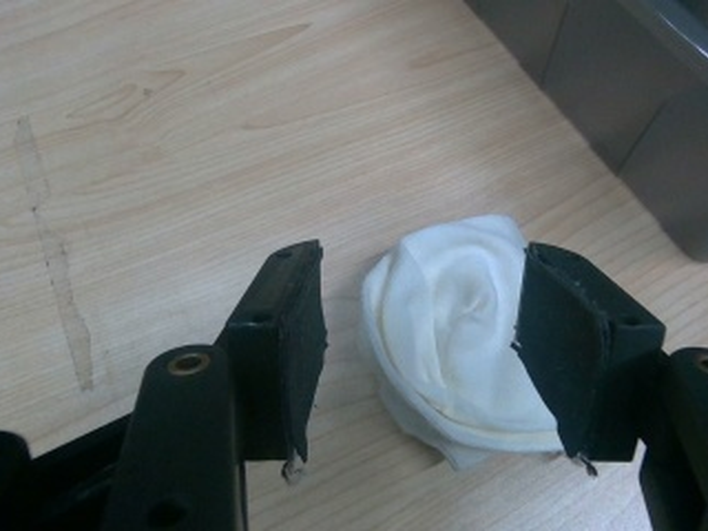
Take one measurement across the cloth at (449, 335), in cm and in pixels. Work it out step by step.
Actual size ≈ 8.2 cm
Edge pixels: (431, 227), (472, 462)
Apparent size = √((472 - 431)² + (462 - 227)²) = 239 px
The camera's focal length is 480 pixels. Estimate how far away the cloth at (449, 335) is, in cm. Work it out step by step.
Depth = focal length × actual size / apparent size = 480 × 8.2 / 239 = 16.5 cm
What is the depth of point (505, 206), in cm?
21.6
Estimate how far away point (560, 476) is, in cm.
17.0
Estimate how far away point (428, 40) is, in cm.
25.8
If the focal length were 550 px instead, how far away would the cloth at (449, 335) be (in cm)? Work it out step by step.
Depth = focal length × actual size / apparent size = 550 × 8.2 / 239 = 18.9 cm
